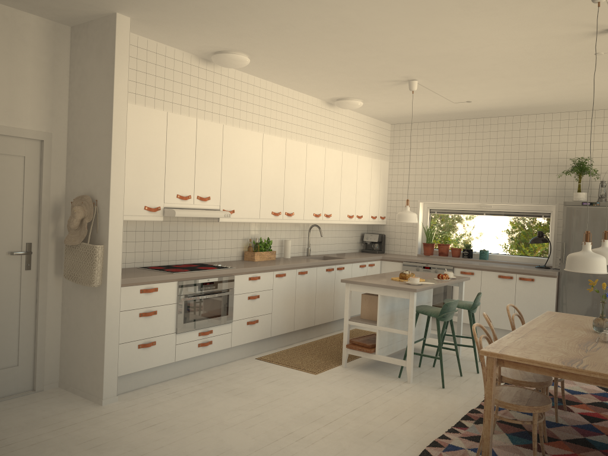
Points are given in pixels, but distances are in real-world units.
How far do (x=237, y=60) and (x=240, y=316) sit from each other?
2409 mm

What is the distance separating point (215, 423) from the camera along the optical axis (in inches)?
145

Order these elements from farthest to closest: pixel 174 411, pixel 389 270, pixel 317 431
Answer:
pixel 389 270 → pixel 174 411 → pixel 317 431

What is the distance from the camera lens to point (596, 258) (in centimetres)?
299

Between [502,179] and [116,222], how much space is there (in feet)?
16.9

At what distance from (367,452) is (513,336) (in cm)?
119

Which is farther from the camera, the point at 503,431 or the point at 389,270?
the point at 389,270

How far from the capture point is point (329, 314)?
645 cm

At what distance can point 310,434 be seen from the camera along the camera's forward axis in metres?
3.57

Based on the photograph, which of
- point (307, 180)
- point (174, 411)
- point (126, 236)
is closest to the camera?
point (174, 411)

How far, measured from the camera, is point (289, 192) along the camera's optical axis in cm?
606

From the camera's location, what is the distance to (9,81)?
12.6 feet

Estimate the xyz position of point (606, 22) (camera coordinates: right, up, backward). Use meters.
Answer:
(2.09, 1.39, -3.63)

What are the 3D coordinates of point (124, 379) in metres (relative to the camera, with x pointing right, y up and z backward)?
(-1.42, -1.23, -4.18)

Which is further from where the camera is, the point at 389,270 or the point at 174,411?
the point at 389,270

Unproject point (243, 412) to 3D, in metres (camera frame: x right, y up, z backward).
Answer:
(-0.45, -1.39, -3.89)

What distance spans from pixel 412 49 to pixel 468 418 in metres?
2.96

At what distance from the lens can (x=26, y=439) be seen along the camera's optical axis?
331cm

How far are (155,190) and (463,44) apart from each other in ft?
9.26

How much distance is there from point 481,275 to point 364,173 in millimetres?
2097

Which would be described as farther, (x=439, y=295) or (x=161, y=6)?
(x=439, y=295)

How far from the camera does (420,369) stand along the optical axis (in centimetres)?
522

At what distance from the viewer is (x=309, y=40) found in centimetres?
428
